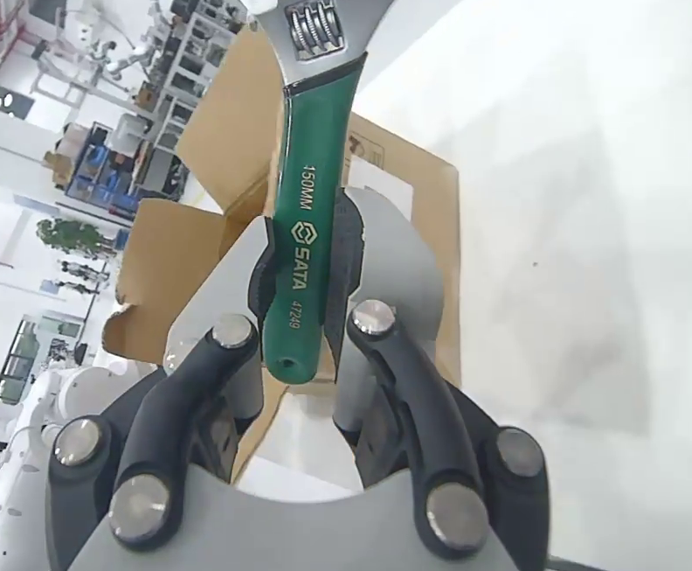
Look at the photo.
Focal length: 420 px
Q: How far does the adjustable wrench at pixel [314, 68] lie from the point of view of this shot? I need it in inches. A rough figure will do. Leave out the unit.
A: 4
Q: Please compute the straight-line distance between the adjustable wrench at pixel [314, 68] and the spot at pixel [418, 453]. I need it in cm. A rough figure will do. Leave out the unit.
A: 10
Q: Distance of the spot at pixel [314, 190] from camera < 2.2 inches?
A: No
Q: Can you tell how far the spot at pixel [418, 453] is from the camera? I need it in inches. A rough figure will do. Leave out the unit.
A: 3
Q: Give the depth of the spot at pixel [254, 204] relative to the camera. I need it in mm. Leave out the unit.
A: 534
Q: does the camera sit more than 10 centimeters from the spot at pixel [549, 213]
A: Yes
